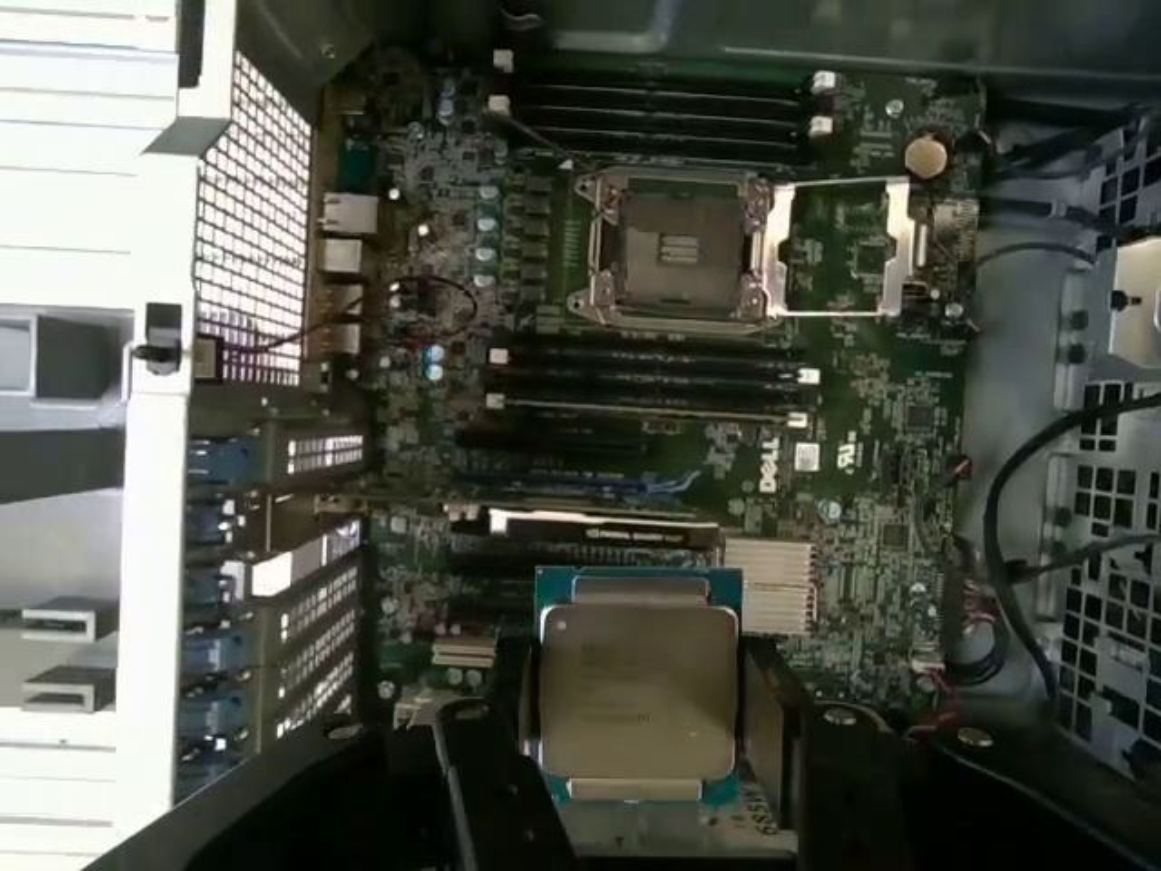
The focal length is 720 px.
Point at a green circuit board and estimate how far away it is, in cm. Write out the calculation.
Pixel: (791, 430)
Opposite edges: (363, 376), (961, 393)
Size in the image = √((961 - 363)² + (393 - 376)²) = 598 px
True size ≈ 28.8 cm
Distance from the camera = focal length · true size / size in the image = 720 · 28.8 / 598 = 34.7 cm
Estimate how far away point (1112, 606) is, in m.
0.325
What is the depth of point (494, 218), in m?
0.331
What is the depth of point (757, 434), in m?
0.345
